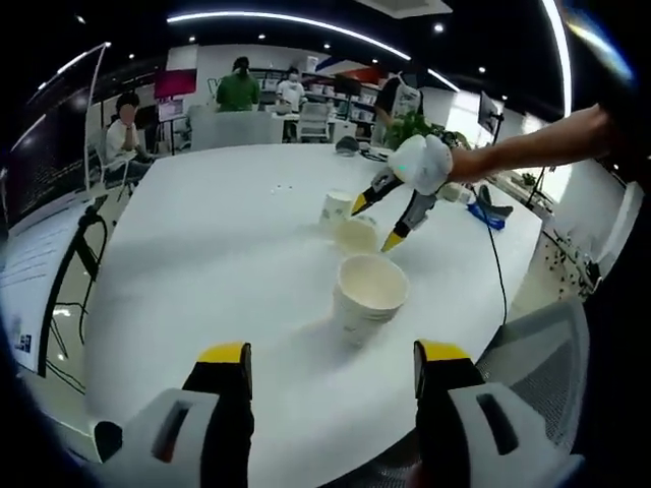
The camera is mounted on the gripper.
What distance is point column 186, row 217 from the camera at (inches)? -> roughly 16.7 inches
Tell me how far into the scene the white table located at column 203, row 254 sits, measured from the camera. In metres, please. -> roughly 0.345 metres
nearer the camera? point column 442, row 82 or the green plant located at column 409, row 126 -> the green plant located at column 409, row 126
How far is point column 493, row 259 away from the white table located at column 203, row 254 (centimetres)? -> roughly 70.7 centimetres
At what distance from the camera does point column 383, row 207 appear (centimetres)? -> roughly 59.8 centimetres
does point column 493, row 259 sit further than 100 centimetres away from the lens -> no
